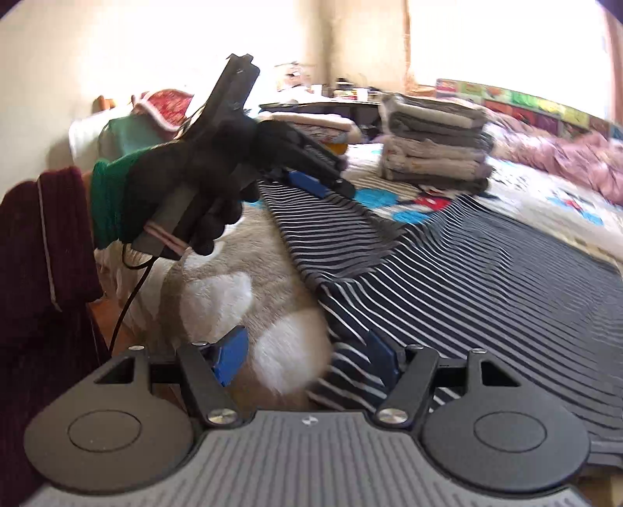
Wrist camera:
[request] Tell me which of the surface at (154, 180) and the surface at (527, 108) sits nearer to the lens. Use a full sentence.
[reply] Between the surface at (154, 180) and the surface at (527, 108), the one more in the foreground is the surface at (154, 180).
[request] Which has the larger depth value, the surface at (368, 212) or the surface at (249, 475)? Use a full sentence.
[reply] Seen from the camera, of the surface at (368, 212) and the surface at (249, 475) the further one is the surface at (368, 212).
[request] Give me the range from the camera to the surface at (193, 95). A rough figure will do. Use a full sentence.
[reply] Relative to the camera, the surface at (193, 95) sits at a depth of 1064 millimetres.
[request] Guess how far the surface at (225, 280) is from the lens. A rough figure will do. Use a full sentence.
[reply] The surface at (225, 280) sits 277 millimetres from the camera.
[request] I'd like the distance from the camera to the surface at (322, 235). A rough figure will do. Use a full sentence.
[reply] The surface at (322, 235) lies at roughly 335 millimetres from the camera.
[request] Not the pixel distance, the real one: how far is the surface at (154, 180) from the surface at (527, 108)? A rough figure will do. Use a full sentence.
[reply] distance from the surface at (154, 180) to the surface at (527, 108) is roughly 1933 millimetres
